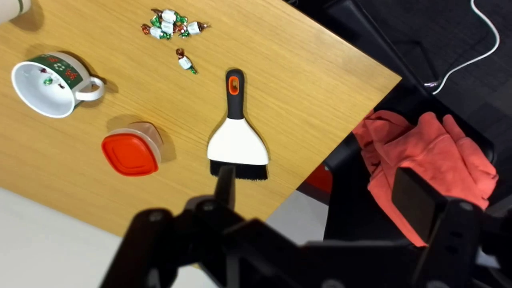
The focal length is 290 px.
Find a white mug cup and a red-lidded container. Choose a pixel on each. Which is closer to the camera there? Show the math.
White mug cup: at (65, 81), depth ≈ 55.7 cm
Red-lidded container: at (132, 144), depth ≈ 64.0 cm
Comparison: 55.7 < 64.0
Closer to the camera: white mug cup
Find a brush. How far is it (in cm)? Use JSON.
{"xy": [237, 149], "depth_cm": 69.4}
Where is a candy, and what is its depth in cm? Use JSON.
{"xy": [184, 61], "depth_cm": 57.6}
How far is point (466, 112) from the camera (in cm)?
140.8
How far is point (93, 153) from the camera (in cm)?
78.1
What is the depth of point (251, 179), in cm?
74.7
